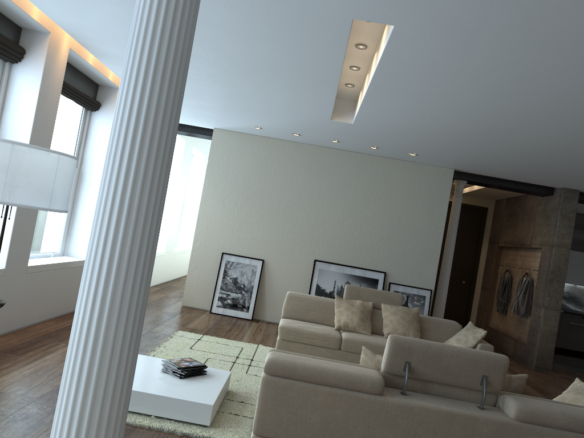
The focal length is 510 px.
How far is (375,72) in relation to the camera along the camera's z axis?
4.41m

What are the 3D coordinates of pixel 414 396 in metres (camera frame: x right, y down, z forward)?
(0.78, 1.14, 3.24)

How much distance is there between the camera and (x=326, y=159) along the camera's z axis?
8.34 meters

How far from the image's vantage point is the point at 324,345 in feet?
19.8

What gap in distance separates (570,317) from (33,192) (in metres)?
10.6

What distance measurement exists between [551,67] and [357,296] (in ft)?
12.8

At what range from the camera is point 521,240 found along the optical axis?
9.46 meters

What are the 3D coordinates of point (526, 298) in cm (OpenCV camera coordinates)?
(409, 139, 884)

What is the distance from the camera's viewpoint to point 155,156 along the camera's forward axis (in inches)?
50.1

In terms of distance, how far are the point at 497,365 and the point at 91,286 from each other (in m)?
2.81

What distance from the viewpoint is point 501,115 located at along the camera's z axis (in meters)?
5.01

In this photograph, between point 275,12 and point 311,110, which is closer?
point 275,12

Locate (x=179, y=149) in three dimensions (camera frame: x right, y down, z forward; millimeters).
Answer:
(-2325, -1438, 10494)

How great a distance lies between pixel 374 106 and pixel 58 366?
3997mm

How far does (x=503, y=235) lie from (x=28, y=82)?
892cm

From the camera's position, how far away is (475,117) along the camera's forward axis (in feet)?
17.1

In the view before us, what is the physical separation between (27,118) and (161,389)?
299 centimetres

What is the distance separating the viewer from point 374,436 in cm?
309

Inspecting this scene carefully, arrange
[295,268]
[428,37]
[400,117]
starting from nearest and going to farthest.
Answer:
[428,37], [400,117], [295,268]

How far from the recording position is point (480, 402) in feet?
10.7

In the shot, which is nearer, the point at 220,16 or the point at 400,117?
the point at 220,16

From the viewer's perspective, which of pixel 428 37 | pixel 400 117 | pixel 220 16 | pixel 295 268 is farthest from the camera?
pixel 295 268

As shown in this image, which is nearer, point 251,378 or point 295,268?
point 251,378
